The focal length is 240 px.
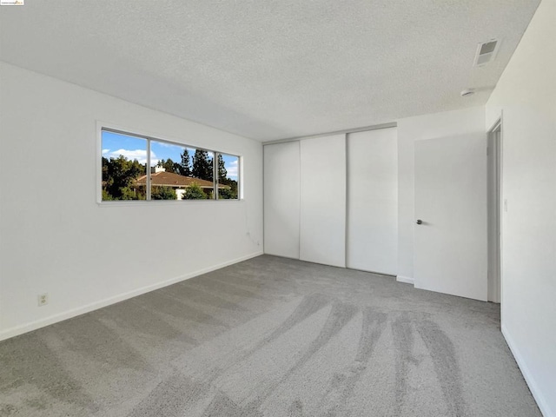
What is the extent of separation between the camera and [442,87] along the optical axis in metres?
2.66

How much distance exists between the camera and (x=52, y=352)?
2020 mm

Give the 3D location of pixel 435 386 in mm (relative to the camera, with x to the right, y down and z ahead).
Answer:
(1063, 1197, 1649)

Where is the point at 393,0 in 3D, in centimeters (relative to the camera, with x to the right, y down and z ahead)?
(70, -126, 148)

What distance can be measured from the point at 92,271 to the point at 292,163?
3.70 metres

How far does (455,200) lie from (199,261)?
382 centimetres

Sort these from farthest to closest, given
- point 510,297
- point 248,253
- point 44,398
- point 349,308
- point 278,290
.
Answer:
1. point 248,253
2. point 278,290
3. point 349,308
4. point 510,297
5. point 44,398

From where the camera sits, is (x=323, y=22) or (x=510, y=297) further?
(x=510, y=297)

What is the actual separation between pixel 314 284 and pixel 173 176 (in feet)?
8.81

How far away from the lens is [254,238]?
525 cm

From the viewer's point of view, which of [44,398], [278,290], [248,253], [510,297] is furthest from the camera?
[248,253]

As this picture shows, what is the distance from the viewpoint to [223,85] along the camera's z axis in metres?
2.61

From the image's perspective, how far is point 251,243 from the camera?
515cm

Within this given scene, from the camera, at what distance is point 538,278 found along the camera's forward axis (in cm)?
153

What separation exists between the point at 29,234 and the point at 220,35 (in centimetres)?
252

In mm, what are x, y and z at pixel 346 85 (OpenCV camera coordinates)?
(727, -1310, 2607)

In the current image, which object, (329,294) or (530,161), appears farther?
(329,294)

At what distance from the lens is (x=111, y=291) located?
9.62 ft

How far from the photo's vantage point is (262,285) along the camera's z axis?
11.7 feet

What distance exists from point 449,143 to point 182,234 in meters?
3.96

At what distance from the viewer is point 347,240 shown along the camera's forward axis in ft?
14.5

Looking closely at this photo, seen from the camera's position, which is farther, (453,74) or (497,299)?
(497,299)

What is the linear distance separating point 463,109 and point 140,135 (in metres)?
4.34
